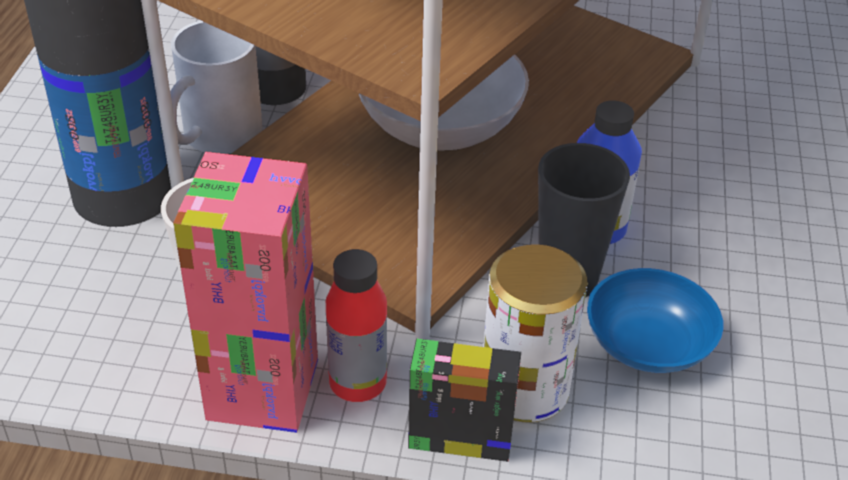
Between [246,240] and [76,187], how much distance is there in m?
0.321

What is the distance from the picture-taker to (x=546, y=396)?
838 millimetres

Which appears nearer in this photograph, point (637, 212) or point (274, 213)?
point (274, 213)

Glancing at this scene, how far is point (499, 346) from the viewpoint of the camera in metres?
0.815

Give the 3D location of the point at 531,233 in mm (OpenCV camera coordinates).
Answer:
(92, -6, 1009)

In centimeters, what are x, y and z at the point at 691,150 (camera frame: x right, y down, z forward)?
(24.8, -8.3, 109.7)

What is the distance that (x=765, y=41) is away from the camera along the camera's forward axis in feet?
4.050

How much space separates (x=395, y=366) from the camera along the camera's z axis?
896mm

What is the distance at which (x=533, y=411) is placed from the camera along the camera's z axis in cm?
84.7

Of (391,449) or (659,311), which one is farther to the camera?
(659,311)

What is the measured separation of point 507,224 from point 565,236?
10.5 centimetres

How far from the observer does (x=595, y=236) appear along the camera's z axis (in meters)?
0.897

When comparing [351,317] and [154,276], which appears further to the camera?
[154,276]

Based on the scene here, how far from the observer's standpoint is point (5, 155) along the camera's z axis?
3.509 feet

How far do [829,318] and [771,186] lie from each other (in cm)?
16.2

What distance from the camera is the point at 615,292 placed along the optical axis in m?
0.935

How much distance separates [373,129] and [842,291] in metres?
0.431

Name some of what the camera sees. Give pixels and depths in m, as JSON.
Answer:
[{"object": "bottle", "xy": [356, 328], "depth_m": 0.816}, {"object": "mug", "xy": [215, 89], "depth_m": 1.029}]
